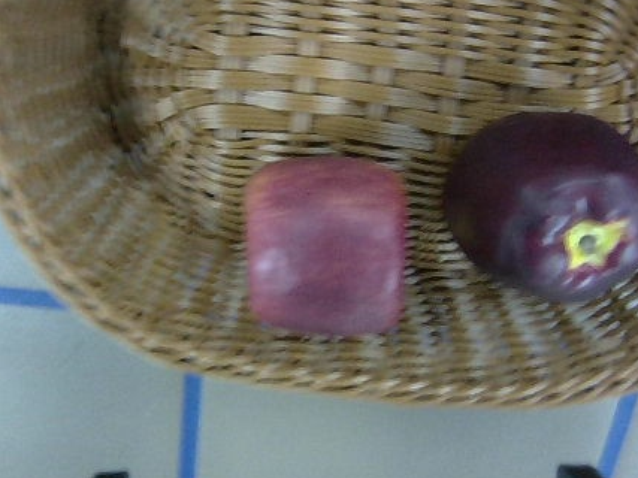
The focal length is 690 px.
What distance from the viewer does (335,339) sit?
31.7cm

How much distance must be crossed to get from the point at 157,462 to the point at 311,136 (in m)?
0.21

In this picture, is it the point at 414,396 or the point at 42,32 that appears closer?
the point at 42,32

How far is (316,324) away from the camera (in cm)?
27.8

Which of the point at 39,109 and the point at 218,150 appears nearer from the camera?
the point at 39,109

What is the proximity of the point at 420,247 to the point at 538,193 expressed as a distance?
0.09 m

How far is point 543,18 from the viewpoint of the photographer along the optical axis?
0.31 m

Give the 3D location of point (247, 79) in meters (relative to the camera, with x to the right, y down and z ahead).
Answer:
(-0.032, -0.071, 0.310)

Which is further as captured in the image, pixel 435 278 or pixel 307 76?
pixel 435 278

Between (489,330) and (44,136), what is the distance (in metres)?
0.22

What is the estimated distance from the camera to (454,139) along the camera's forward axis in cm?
32.6

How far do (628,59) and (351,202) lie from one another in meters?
0.15

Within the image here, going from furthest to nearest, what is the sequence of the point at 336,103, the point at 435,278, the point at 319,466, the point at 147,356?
the point at 319,466 > the point at 435,278 > the point at 336,103 > the point at 147,356

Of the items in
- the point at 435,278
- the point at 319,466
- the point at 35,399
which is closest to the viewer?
the point at 435,278

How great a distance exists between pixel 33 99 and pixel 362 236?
141 millimetres

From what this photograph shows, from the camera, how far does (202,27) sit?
11.88 inches

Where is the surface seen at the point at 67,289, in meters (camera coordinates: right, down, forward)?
(-0.103, 0.021, 0.282)

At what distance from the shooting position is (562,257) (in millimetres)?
266

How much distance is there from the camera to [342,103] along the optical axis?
12.47 inches

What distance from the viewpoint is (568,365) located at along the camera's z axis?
318 mm

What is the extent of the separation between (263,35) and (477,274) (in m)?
0.15

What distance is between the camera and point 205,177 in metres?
0.33

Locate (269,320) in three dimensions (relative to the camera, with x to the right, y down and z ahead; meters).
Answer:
(-0.020, 0.033, 0.281)
